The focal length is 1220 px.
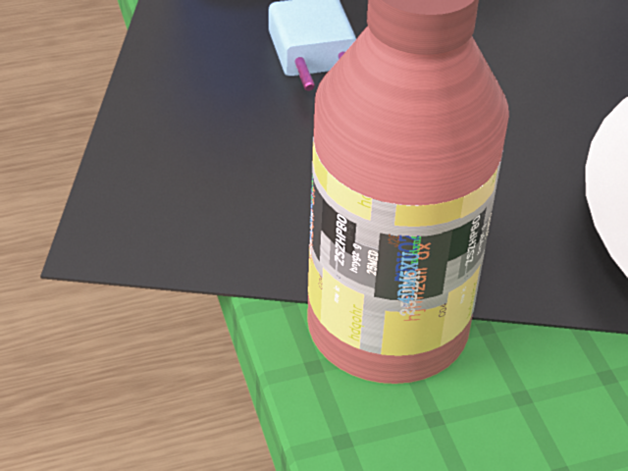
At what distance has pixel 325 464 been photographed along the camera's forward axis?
15.30 inches

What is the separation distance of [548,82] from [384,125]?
208 millimetres

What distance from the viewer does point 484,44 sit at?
54.5 centimetres

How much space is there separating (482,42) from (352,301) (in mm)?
202

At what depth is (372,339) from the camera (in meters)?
0.395

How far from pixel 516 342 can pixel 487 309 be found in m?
0.017

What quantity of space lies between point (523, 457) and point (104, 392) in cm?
117.8

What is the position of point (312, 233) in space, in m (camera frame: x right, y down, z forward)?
(0.000, -0.001, 0.391)

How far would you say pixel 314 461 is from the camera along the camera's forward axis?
389 millimetres

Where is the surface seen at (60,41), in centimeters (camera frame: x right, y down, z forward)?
(-42.0, -32.1, 201.9)

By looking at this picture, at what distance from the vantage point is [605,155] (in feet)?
1.541

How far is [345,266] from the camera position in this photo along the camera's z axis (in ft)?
1.241

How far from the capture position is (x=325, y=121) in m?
0.352

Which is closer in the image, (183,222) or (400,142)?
(400,142)

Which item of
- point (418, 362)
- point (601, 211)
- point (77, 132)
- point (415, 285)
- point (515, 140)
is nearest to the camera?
point (415, 285)

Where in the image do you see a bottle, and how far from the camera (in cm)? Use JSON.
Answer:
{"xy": [402, 190], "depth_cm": 34.7}

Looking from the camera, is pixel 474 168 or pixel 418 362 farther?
pixel 418 362

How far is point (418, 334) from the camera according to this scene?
39.3 cm
